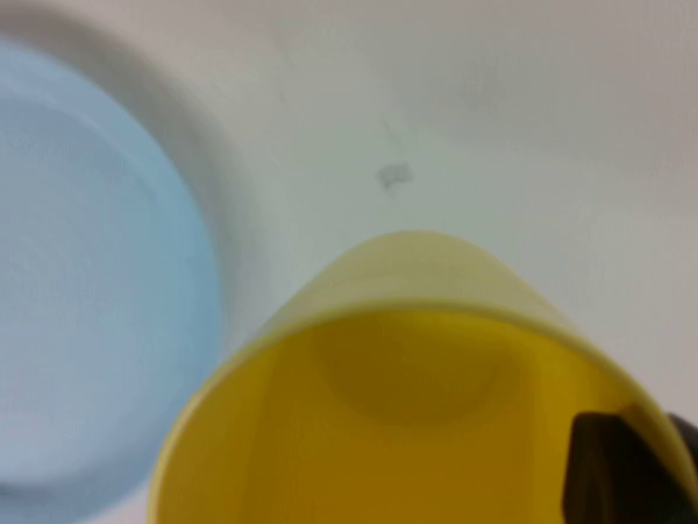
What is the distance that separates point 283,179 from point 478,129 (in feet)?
0.286

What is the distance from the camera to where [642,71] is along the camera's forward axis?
30.4 cm

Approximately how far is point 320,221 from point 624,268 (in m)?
0.136

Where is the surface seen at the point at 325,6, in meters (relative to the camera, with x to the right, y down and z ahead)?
(-0.010, -0.107, 0.297)

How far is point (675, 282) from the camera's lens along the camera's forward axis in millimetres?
315

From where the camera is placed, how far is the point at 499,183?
0.308 metres

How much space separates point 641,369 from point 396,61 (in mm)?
175

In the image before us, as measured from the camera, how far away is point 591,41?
0.990ft

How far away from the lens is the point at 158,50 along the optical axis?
29.8 centimetres

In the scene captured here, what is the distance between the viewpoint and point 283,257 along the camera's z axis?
1.011 feet

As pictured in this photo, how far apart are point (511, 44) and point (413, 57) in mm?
42

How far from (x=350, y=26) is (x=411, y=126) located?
0.049 meters

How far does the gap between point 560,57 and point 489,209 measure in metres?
0.070

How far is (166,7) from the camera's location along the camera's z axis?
0.296 meters

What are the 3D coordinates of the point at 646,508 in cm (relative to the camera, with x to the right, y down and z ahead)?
(3.5, 2.9, 8.5)

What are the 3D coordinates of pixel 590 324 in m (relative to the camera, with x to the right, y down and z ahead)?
(0.108, 0.028, 0.316)

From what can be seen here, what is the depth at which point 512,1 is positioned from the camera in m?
0.299

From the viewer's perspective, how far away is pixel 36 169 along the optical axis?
0.298 m
